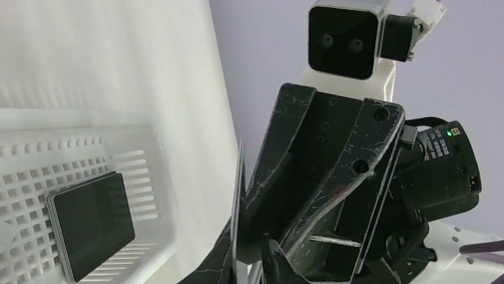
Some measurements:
Prompt: Need the left-right offset of the white slotted basket @ 11,157 wrt the fingertips. I need it in cm. Return JSON. Positive means right.
Response: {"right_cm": -13}

Prompt: Along the approach axis only, how far from the fingertips to the white slotted basket @ 11,157 in cm? Return JSON.
Response: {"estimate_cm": 7}

